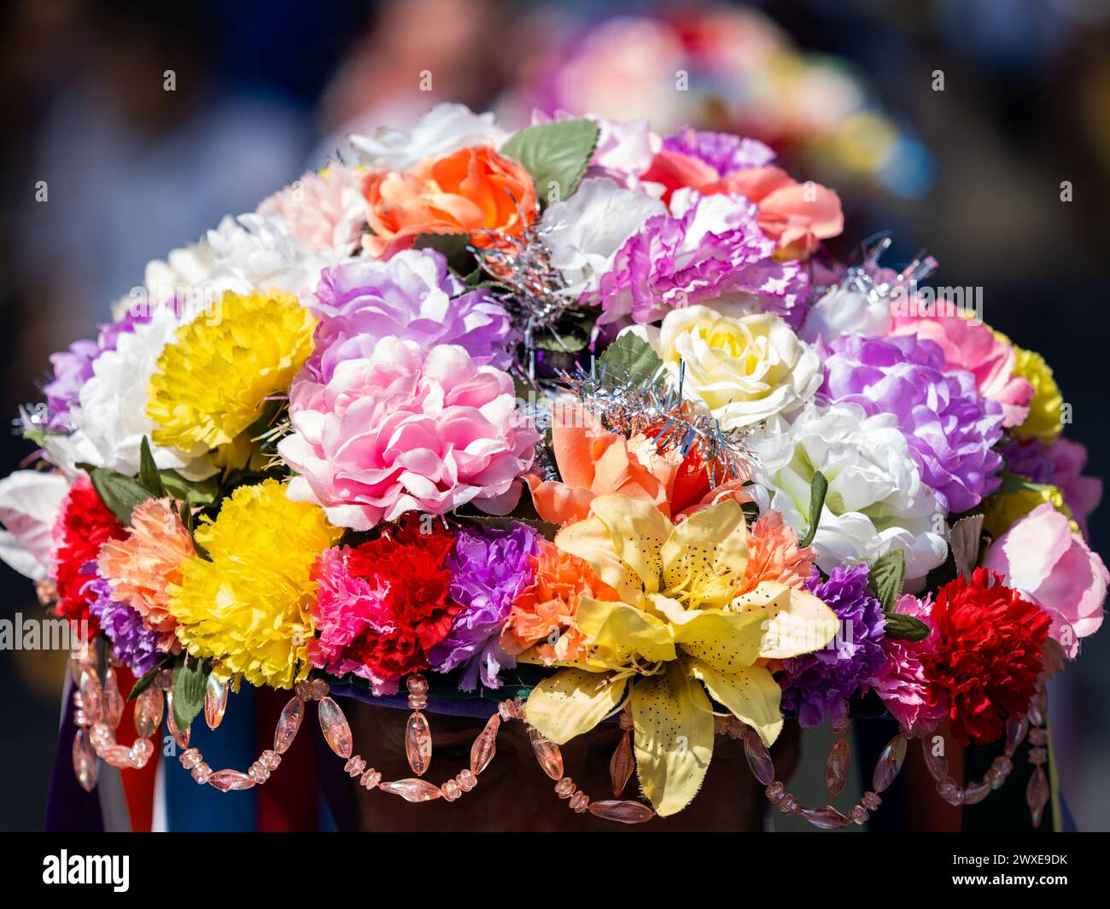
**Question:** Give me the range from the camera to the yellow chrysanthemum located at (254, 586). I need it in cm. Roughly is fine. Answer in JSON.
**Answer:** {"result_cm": 58}

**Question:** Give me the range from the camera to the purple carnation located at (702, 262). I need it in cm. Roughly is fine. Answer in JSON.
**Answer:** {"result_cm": 62}

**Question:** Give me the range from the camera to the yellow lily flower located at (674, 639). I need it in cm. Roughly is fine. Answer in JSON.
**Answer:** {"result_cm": 55}

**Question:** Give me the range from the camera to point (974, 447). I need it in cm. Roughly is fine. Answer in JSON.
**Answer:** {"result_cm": 61}

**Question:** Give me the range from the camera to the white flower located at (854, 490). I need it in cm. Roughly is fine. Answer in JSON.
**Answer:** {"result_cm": 58}

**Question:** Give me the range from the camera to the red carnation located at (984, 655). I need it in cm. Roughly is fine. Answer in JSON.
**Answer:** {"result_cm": 58}

